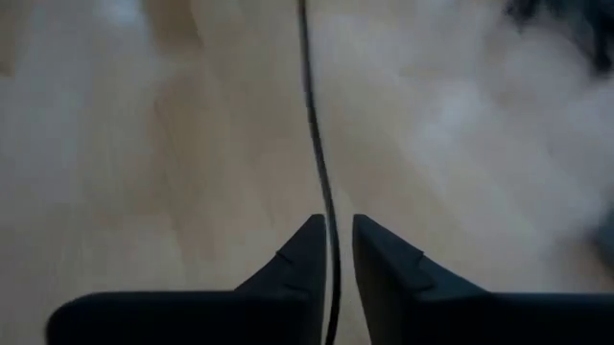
Operator: What's the camera's distance to pixel [278, 164]?
Robot: 17.5 cm
Operator: From where this photo was taken, how far away is pixel [527, 263]?
Robot: 14.6 cm
Operator: camera distance: pixel [325, 178] less than pixel [285, 251]?
Robot: no
Operator: Is pixel [204, 57] or is pixel [601, 208] the farther one from the camera?
Robot: pixel [204, 57]
Operator: i need the depth for pixel [323, 185]
Robot: 16.7 cm
